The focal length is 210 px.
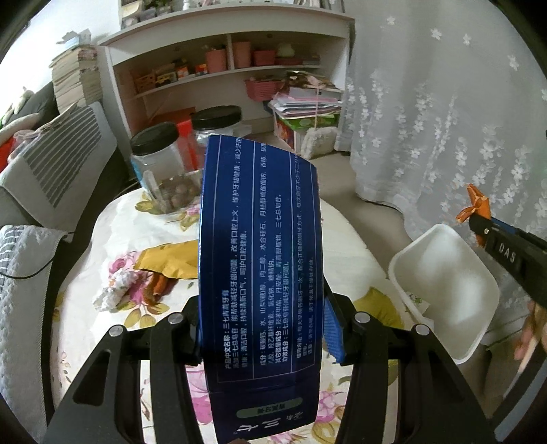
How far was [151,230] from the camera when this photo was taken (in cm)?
35.1

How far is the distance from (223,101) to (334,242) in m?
1.077

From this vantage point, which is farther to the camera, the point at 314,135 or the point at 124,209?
the point at 314,135

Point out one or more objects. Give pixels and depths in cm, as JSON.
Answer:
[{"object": "floral cloth", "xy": [344, 246], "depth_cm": 31.4}, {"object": "crumpled white tissue wad", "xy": [114, 290], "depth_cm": 24.3}, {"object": "flat yellow paper wrapper", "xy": [171, 260], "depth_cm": 28.2}, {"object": "tall dark-blue cardboard toothpaste box", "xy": [259, 260], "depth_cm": 7.8}]

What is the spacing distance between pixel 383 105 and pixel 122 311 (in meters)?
0.771

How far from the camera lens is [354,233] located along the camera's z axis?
331 mm

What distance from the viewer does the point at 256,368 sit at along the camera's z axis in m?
0.070

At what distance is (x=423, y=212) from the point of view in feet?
1.663

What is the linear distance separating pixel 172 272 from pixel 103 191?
2.408ft

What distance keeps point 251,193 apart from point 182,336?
63 millimetres

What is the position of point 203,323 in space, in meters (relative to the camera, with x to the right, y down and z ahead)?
(-0.024, 0.035, 0.068)

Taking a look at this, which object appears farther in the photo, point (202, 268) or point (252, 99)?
point (252, 99)

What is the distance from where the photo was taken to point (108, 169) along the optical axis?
740mm

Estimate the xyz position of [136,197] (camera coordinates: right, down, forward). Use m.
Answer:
(-0.311, -0.065, 0.418)

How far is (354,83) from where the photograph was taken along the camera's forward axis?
66.9cm

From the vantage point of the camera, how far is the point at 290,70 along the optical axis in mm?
887

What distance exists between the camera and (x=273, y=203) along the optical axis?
0.083 metres

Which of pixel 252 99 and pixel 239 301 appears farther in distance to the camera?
pixel 252 99
